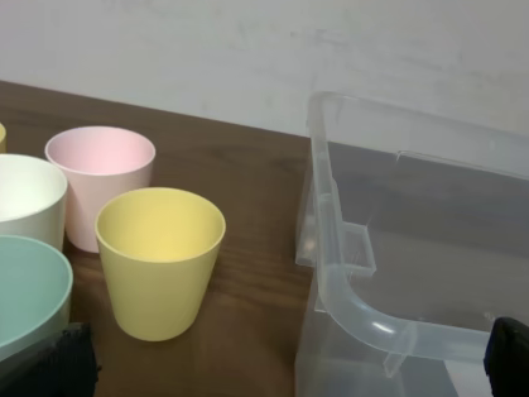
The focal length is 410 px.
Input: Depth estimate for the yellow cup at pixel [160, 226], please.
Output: Depth: 29.3 centimetres.
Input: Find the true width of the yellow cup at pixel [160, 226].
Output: Around 7.0 centimetres, I'd say.
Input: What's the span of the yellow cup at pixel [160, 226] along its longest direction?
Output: 10.0 centimetres or so.
